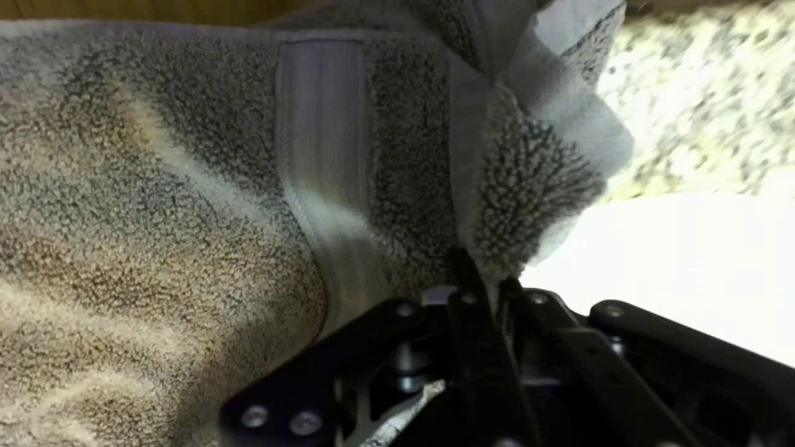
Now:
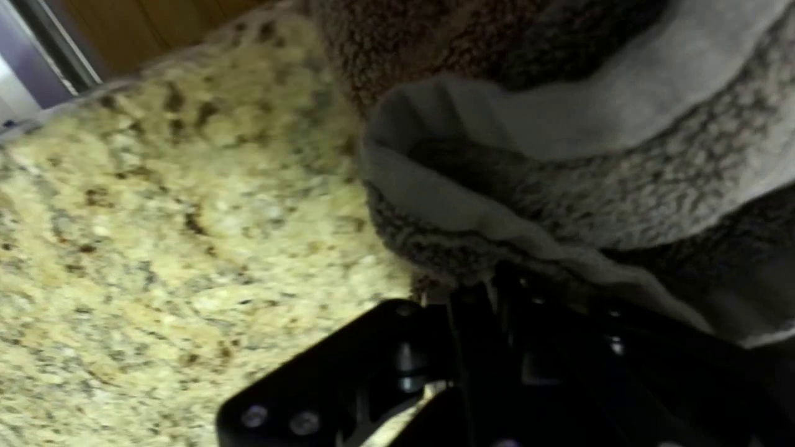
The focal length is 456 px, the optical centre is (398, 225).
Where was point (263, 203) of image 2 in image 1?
hidden
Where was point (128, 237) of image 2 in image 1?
out of view
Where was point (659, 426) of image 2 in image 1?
on the gripper
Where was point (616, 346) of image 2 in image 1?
on the gripper
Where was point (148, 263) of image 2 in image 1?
out of view
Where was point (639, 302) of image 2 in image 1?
moved
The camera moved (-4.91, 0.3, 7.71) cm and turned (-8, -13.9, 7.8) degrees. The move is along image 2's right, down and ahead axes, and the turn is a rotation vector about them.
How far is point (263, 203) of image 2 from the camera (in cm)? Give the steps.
In image 1: hidden, so can't triangulate
Estimated depth: about 20.3 cm
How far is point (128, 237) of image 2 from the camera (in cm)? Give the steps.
In image 1: out of view, so can't triangulate
Estimated depth: about 21.5 cm
